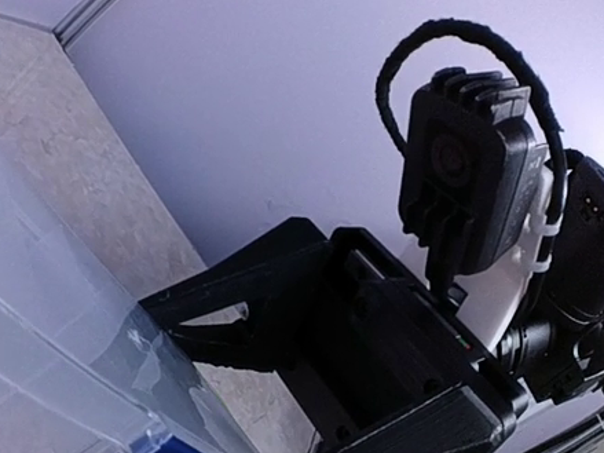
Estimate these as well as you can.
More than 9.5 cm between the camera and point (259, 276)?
Yep
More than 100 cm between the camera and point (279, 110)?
Nope
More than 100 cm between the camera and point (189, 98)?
Nope
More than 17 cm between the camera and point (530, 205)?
Nope
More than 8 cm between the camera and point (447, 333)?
Yep
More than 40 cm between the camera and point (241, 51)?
Yep
